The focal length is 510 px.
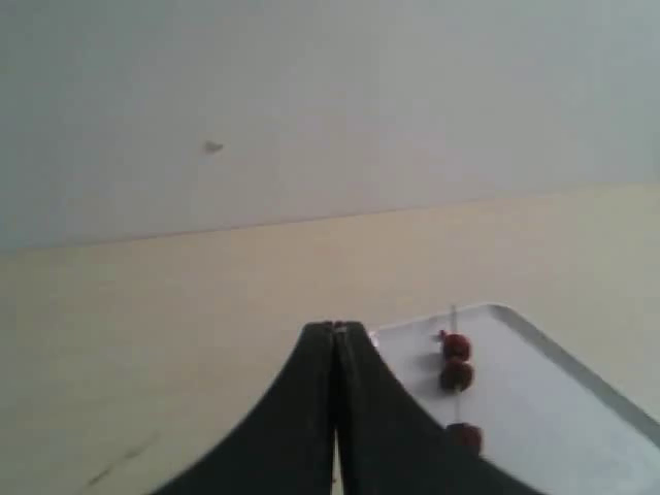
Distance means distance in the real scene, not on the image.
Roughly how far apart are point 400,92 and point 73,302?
484mm

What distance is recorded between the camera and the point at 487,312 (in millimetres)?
545

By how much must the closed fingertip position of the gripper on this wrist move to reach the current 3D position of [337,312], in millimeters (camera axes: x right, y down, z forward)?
(9, 62, 416)

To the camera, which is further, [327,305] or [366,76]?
[366,76]

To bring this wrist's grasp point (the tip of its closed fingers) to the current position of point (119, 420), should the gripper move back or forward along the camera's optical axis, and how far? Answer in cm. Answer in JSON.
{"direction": "forward", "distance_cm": 27.7}

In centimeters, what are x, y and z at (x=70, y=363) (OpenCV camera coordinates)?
(-22.5, 12.2, 44.9)

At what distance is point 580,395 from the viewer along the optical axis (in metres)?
0.445

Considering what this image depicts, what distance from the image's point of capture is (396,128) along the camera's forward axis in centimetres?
73.1

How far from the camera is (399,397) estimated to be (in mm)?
84

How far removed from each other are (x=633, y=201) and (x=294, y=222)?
582 millimetres

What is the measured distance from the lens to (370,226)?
72.7 centimetres

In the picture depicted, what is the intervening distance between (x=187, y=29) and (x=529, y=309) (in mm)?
488

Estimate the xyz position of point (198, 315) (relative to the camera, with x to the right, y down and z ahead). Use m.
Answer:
(-0.132, 0.092, 0.520)

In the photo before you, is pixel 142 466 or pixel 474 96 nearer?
pixel 142 466

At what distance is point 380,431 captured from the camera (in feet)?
0.242

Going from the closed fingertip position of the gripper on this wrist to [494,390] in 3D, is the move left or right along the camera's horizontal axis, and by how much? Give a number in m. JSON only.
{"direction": "right", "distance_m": 0.143}

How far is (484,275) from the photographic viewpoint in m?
0.620

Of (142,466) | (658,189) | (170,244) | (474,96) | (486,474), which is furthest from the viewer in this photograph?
(658,189)

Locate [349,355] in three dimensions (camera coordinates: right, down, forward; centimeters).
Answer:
(0.4, 2.5, 9.8)

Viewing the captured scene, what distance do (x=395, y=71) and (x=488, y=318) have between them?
0.350 m

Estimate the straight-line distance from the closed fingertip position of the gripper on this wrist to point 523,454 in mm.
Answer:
334

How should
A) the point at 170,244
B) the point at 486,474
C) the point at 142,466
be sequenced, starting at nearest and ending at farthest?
the point at 486,474
the point at 142,466
the point at 170,244

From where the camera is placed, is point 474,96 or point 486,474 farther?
point 474,96

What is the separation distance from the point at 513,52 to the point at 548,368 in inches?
18.70

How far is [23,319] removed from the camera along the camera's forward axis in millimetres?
501

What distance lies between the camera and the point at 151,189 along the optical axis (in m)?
0.642

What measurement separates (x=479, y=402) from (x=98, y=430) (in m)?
0.303
